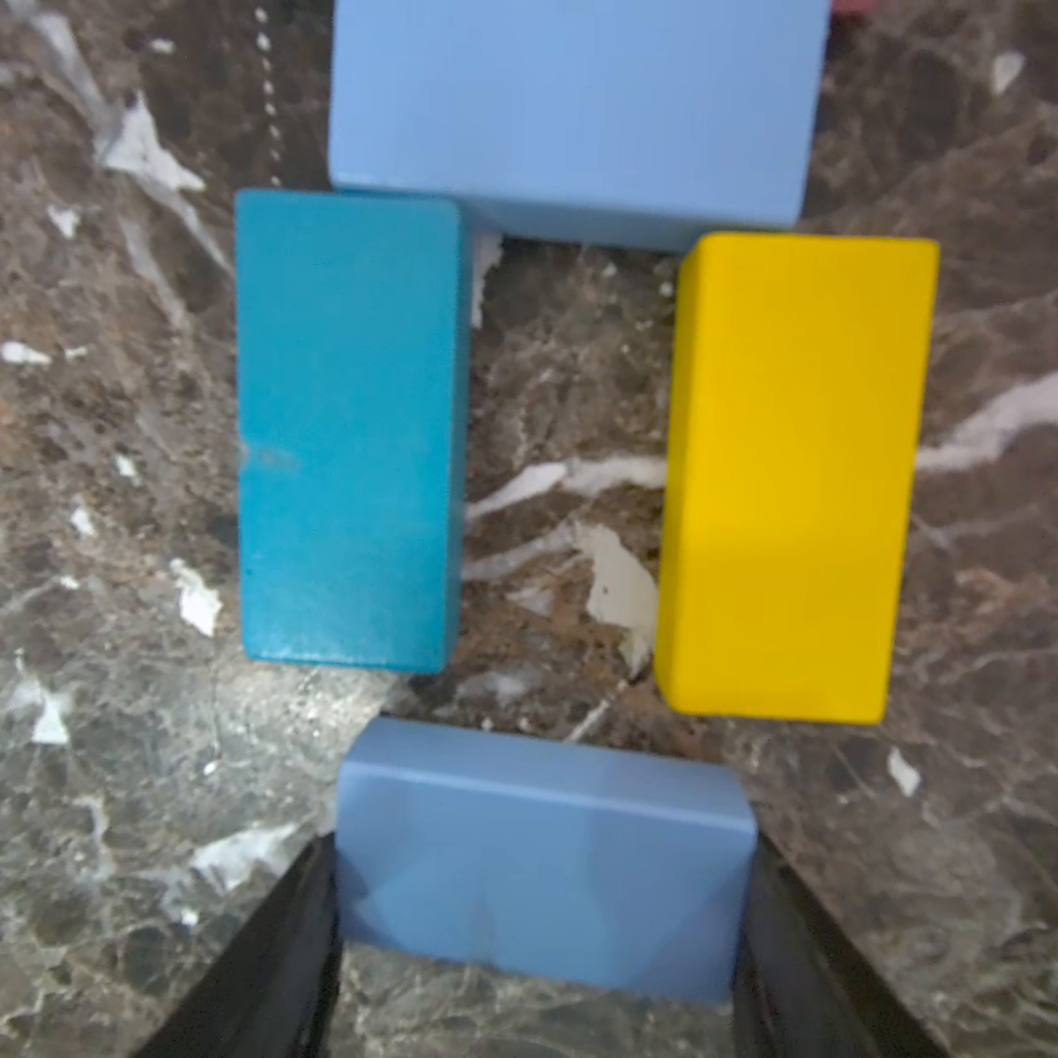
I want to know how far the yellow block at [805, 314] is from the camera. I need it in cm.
7.7 cm.
